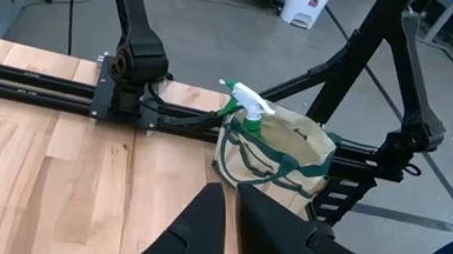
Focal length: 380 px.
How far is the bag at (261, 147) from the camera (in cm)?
60.6
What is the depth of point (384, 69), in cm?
378.7
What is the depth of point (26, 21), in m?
2.43
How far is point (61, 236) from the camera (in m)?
0.52
